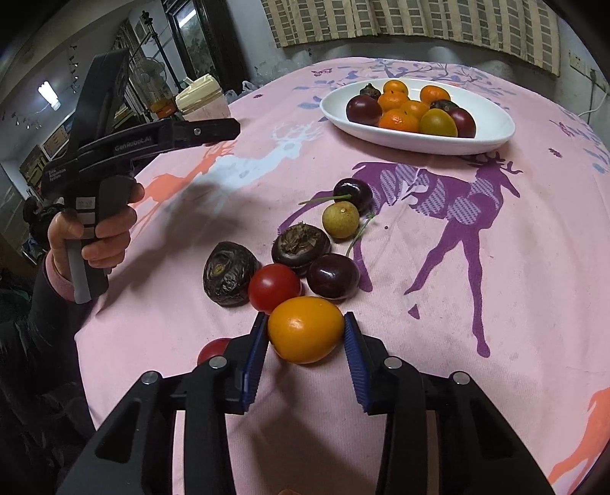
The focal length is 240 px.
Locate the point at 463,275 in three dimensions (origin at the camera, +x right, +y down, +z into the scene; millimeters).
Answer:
(99, 10, 124)

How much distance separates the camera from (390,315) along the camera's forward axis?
12.5 cm

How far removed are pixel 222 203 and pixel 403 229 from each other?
17.8 cm

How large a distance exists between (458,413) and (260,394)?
0.101 m

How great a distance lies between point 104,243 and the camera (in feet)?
0.472

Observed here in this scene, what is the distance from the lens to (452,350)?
102mm

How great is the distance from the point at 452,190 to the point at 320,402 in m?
0.183

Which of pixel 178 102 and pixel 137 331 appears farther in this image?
pixel 178 102

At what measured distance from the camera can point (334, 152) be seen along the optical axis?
0.231m

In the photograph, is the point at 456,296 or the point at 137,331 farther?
the point at 137,331

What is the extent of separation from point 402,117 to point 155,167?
451 millimetres

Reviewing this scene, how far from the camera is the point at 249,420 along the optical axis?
0.105 metres

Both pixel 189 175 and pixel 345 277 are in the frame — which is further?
pixel 189 175

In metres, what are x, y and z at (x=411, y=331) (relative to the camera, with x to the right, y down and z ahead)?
(0.058, 0.039, 0.116)

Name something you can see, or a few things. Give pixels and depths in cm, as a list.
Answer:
- pale longan [339, 220]: 15.0 cm
- red tomato [273, 287]: 12.7 cm
- white oval plate [492, 141]: 14.0 cm
- yellow-orange fruit [305, 329]: 10.4 cm

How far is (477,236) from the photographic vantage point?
0.134m

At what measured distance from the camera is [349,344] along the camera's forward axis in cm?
10.2

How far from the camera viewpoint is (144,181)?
14.09 inches
